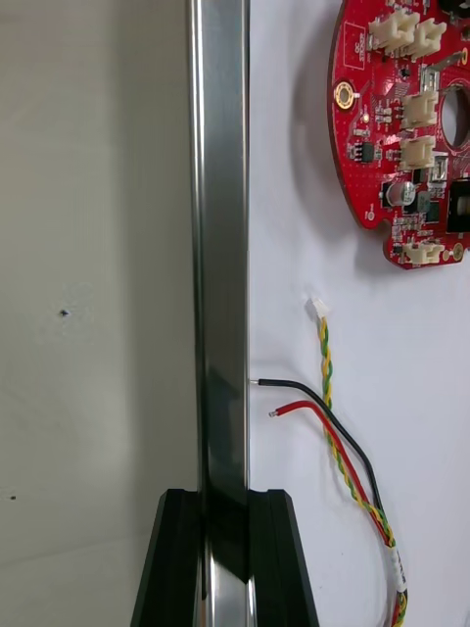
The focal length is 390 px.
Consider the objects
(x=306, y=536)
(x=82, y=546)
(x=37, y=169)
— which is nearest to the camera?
(x=37, y=169)

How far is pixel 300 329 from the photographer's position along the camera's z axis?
0.459 feet

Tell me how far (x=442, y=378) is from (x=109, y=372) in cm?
13.6

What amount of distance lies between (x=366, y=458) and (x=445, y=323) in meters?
0.06

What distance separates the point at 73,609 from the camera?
0.455 ft

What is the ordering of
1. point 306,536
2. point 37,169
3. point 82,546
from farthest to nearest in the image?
1. point 306,536
2. point 82,546
3. point 37,169

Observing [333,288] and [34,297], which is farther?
[333,288]

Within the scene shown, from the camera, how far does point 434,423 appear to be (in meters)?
0.17

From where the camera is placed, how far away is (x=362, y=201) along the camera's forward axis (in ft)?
0.44

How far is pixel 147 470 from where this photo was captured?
0.14 metres

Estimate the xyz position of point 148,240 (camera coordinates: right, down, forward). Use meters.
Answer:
(-0.024, -0.022, 0.119)

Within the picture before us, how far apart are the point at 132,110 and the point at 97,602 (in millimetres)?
169

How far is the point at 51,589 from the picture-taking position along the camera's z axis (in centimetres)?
13.5

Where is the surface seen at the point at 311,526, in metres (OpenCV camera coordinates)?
(0.036, 0.089, 0.160)

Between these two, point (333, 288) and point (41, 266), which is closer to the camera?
point (41, 266)

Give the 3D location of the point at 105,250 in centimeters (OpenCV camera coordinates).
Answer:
(-3.7, -1.9, 11.6)

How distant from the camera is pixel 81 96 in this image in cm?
10.6

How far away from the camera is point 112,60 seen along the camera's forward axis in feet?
0.35

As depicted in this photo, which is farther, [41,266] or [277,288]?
[277,288]

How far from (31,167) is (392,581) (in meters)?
0.23

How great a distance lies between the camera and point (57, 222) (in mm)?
111

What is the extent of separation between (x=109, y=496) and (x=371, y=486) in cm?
10.9
